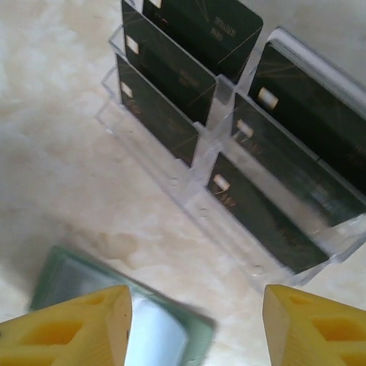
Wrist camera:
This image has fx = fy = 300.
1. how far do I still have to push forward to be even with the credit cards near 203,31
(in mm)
118
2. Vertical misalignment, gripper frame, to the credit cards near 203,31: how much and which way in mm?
78 up
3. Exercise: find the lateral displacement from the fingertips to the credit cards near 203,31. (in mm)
5 to the right
